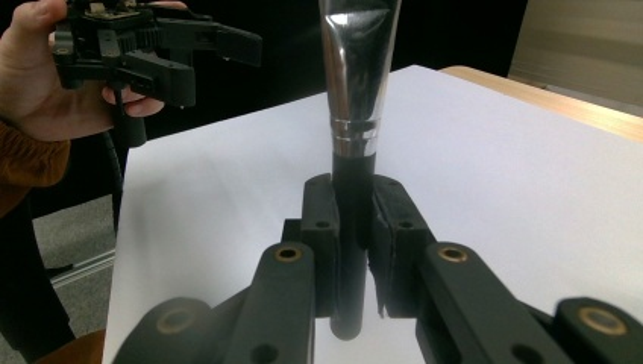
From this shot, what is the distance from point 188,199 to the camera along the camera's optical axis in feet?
1.150

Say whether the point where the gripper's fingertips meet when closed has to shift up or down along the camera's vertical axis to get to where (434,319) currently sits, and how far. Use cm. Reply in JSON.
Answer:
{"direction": "down", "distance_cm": 2.1}

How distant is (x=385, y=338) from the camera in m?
0.202

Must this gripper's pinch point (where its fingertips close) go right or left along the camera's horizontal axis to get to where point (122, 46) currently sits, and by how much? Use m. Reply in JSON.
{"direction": "left", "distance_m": 0.136}

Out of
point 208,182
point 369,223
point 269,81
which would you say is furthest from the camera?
point 269,81

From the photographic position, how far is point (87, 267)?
1.270 meters

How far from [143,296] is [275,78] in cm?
66.3

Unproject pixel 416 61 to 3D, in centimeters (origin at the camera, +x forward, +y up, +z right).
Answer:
(103.3, 37.7, 29.9)

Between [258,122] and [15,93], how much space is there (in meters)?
0.283

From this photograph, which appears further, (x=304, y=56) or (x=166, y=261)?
(x=304, y=56)

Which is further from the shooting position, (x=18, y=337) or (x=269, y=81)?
(x=269, y=81)

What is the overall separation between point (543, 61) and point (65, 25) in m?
1.719

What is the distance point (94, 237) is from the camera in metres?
1.409

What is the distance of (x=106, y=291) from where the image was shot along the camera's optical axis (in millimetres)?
1161

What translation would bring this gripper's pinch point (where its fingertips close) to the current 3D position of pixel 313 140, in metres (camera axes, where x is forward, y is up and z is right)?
(0.307, 0.059, -0.019)

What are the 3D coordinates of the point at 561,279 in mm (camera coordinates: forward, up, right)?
(217, -66, 160)

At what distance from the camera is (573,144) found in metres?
0.336

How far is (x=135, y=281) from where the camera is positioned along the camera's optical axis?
0.875 ft

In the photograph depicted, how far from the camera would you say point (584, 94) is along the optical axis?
53.05 inches

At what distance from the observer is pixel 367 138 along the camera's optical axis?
0.074 m

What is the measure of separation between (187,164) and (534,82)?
163.7 cm

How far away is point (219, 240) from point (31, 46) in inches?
7.48

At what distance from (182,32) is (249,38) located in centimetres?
5.0

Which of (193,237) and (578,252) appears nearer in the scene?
(578,252)

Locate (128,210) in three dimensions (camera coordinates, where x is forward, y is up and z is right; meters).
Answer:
(0.349, -0.031, -0.206)

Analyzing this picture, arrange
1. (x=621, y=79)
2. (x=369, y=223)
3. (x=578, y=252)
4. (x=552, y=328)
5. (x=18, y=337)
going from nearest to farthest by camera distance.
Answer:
1. (x=552, y=328)
2. (x=369, y=223)
3. (x=578, y=252)
4. (x=18, y=337)
5. (x=621, y=79)

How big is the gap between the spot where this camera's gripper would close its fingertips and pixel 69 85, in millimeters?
182
